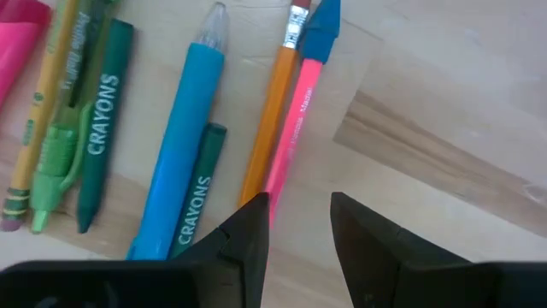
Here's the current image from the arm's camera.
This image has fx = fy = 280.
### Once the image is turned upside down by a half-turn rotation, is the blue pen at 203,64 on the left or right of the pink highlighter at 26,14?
Left.

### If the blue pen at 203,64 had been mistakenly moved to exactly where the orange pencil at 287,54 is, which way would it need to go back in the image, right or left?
Left.

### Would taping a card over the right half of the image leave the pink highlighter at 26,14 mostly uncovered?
Yes.

